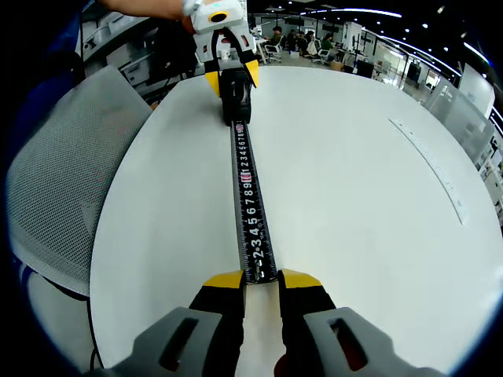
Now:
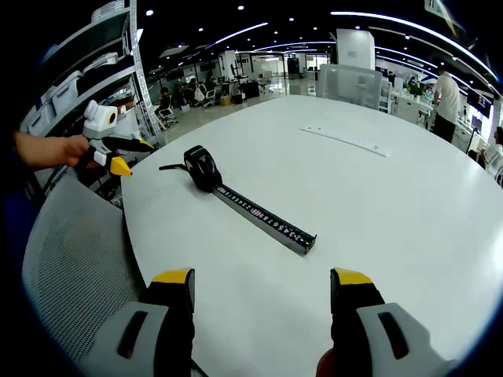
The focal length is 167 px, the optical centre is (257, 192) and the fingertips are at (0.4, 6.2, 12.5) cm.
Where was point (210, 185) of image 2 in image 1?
[231, 118]
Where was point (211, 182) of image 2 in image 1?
[234, 115]
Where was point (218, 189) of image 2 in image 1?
[236, 126]
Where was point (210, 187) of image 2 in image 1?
[230, 120]
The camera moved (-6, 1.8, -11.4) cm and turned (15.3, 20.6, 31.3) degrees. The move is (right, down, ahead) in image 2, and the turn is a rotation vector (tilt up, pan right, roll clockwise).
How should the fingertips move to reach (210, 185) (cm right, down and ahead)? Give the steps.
In image 1: (231, 118)
Lens distortion: small
Corrected for the turn = (231, 118) rotated by (-15.3, -20.6, -31.3) degrees = (142, 200)
Parallax in x = 142 - 210 = -68 px
Pixels from centre = 142 - 257 = -115 px
Depth = (focal length * move right - pixels from centre * move ahead) / parallax = (167 * (-6) - (-115) * (-11.4)) / (-68) = (-1002 - 1311) / (-68) = -2313 / (-68) = 34.0 cm
Right of the camera ~ -10.0 cm
Down from the camera ~ -1.4 cm
From the fingertips = (right, down, depth) - fingertips = (-10.0, -1.4, 34.0) - (0.4, 6.2, 12.5) = (-10.4, -7.6, 21.5) cm
Between the fingers? no
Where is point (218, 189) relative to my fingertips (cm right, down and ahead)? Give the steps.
In image 1: (236, 126)
Lens distortion: small
Corrected for the turn = (236, 126) rotated by (-15.3, -20.6, -31.3) degrees = (151, 205)
Parallax in x = 151 - 218 = -67 px
Pixels from centre = 151 - 257 = -106 px
Depth = (focal length * move right - pixels from centre * move ahead) / parallax = (167 * (-6) - (-106) * (-11.4)) / (-67) = (-1002 - 1208.4) / (-67) = -2210.4 / (-67) = 33.0 cm
Right of the camera ~ -7.9 cm
Down from the camera ~ -0.6 cm
From the fingertips = (right, down, depth) - fingertips = (-7.9, -0.6, 33.0) - (0.4, 6.2, 12.5) = (-8.3, -6.8, 20.5) cm
Between the fingers? no
